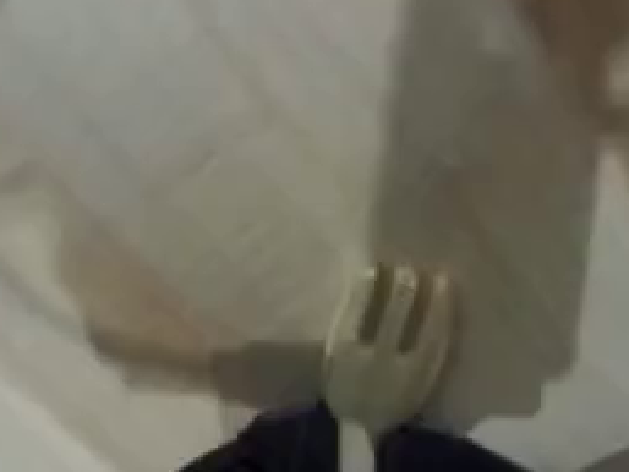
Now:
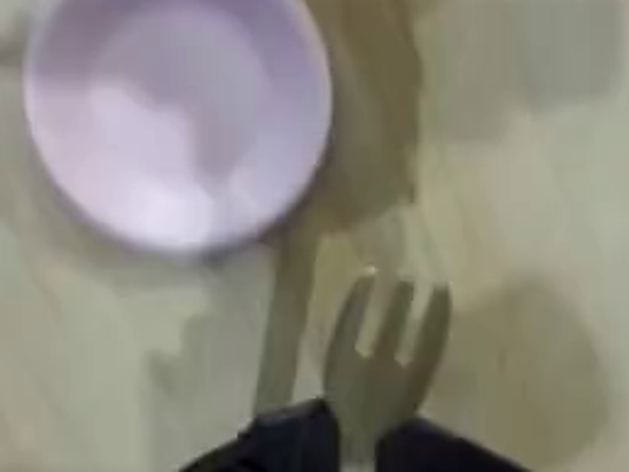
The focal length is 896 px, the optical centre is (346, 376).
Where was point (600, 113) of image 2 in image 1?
out of view
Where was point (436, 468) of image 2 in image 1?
on the gripper
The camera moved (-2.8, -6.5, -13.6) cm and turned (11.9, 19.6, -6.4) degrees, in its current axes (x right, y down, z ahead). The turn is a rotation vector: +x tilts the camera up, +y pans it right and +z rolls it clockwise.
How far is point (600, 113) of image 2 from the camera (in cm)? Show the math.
In image 1: out of view, so can't triangulate
Depth by eye ≈ 27.1 cm
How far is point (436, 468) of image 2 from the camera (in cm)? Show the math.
In image 1: it moves with the camera, so can't triangulate
Depth by eye ≈ 17.2 cm
